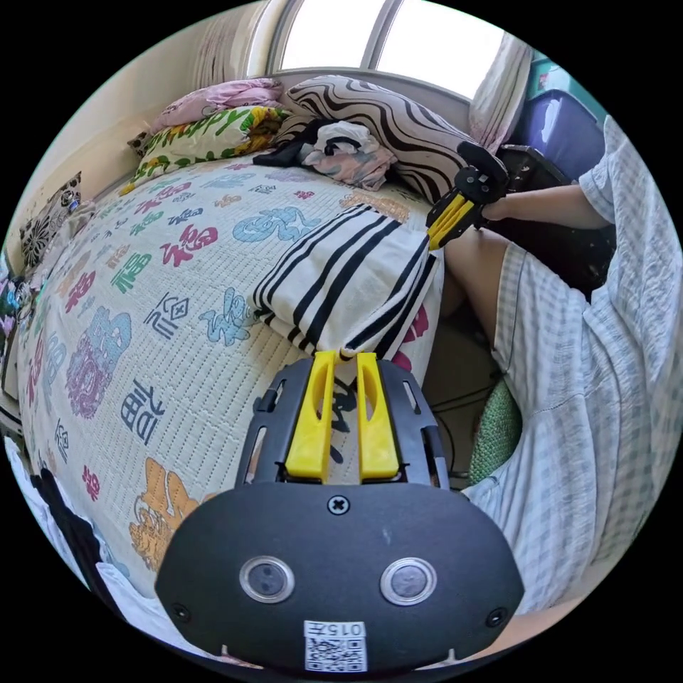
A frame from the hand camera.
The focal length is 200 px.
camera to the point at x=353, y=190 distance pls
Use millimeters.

About 474 mm.

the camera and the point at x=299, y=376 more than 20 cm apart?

No.

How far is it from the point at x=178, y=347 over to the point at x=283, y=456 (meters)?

About 0.238 m.

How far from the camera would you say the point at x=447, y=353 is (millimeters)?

About 951 mm.

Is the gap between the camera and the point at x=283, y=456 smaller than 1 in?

No.

